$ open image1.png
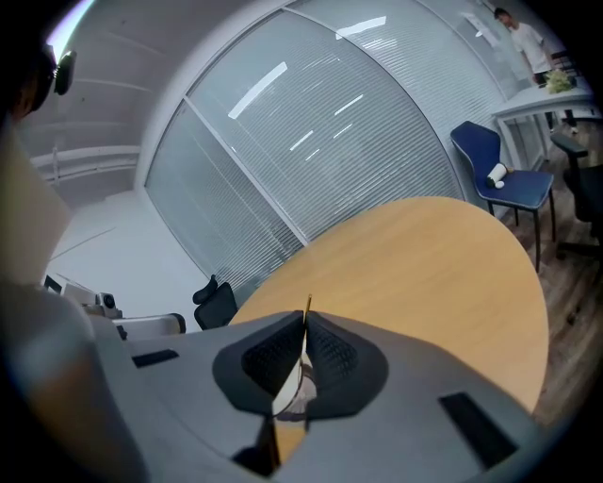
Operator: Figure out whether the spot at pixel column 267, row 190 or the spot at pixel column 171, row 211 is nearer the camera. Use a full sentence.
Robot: In the depth comparison of the spot at pixel column 171, row 211 and the spot at pixel column 267, row 190, the closer one is the spot at pixel column 267, row 190.
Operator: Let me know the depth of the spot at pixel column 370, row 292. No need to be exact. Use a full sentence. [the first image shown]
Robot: Relative to the camera, the spot at pixel column 370, row 292 sits at a depth of 24cm.
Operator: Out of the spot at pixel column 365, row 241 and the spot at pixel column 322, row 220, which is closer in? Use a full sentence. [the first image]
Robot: Depth-wise, of the spot at pixel column 365, row 241 and the spot at pixel column 322, row 220, the nearer is the spot at pixel column 365, row 241.
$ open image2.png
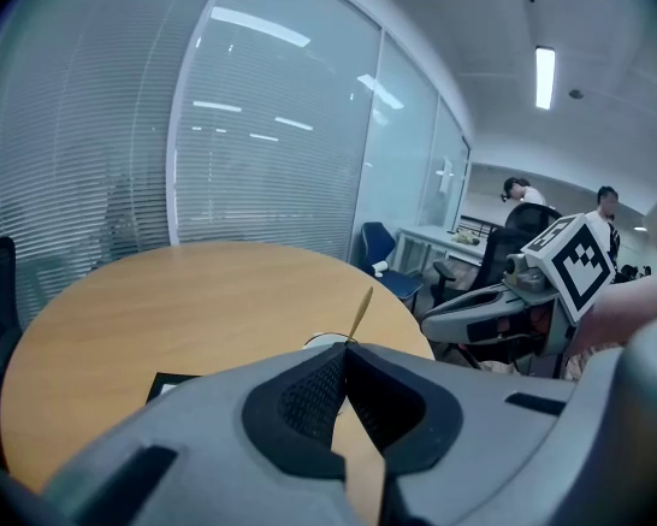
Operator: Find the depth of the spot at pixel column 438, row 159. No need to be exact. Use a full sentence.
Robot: In camera coordinates, the spot at pixel column 438, row 159 has a depth of 177cm.
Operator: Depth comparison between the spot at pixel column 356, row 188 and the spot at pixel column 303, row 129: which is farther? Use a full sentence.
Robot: Of the two, the spot at pixel column 356, row 188 and the spot at pixel column 303, row 129, the farther is the spot at pixel column 356, row 188.
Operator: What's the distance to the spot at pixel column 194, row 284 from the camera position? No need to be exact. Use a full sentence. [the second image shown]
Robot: Along the camera's viewing axis, the spot at pixel column 194, row 284 is 43cm out.
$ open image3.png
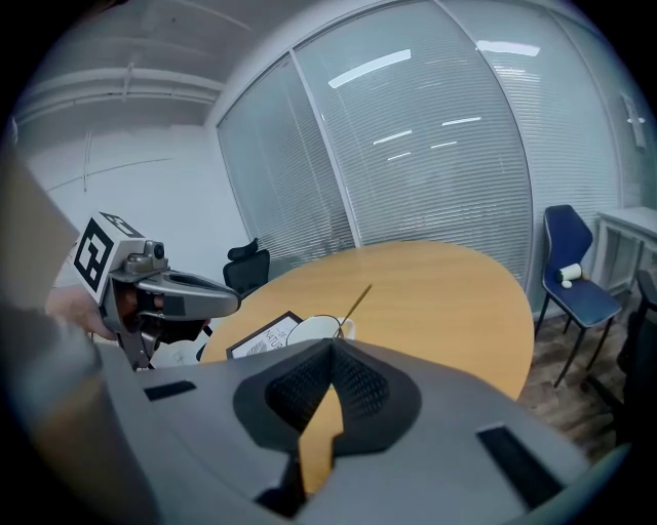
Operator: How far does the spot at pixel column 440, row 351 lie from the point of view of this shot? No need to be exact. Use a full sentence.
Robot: The estimated depth of the spot at pixel column 440, row 351 from the camera is 19cm.
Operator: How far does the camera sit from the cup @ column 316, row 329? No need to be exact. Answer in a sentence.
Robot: The distance from the camera to the cup @ column 316, row 329 comes out to 21cm.
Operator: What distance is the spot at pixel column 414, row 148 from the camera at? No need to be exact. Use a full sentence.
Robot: In this image, the depth of the spot at pixel column 414, row 148 is roughly 63cm.
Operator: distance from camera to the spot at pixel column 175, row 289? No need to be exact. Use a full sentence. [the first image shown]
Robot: From the look of it, the spot at pixel column 175, row 289 is 104cm from the camera.
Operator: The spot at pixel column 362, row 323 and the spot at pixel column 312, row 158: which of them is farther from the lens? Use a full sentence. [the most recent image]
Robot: Comparing the spot at pixel column 362, row 323 with the spot at pixel column 312, row 158, the object at greater depth is the spot at pixel column 312, row 158.
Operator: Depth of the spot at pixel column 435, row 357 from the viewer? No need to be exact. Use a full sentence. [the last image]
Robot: The distance between the lens and the spot at pixel column 435, row 357 is 19cm.
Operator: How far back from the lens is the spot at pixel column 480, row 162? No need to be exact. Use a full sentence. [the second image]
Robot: From the look of it, the spot at pixel column 480, row 162 is 255cm from the camera.
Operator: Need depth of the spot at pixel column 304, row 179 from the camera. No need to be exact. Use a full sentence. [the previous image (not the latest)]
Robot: In camera coordinates, the spot at pixel column 304, row 179 has a depth of 93cm.
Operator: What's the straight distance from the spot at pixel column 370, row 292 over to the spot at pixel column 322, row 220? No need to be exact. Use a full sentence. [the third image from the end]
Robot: The real-world distance between the spot at pixel column 370, row 292 and the spot at pixel column 322, row 220 is approximately 66cm.
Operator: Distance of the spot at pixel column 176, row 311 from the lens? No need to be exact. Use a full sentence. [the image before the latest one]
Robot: In camera coordinates, the spot at pixel column 176, row 311 has a depth of 33cm.
